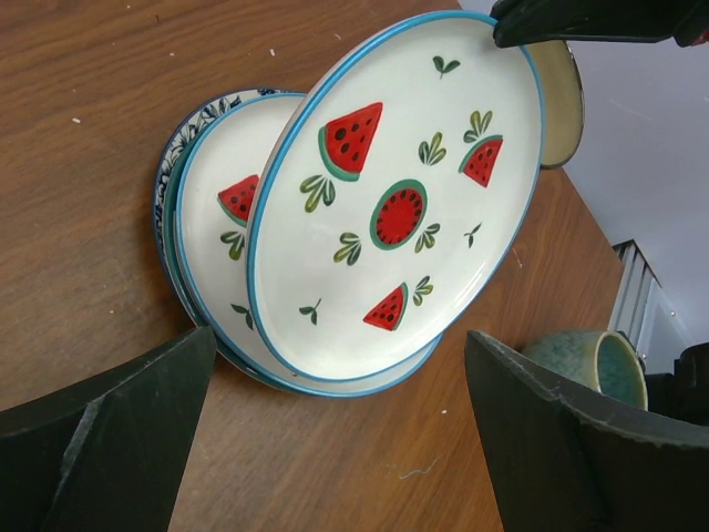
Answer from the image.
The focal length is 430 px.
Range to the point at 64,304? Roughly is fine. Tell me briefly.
Around 22 centimetres.
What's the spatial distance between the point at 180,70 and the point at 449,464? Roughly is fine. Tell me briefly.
About 36 centimetres, straight-line.
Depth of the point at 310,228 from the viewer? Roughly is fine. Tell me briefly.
Maybe 20 centimetres.
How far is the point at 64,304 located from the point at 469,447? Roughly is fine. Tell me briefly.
The distance is about 31 centimetres.
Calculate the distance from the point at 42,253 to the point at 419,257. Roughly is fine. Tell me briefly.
Best guess: 21 centimetres.
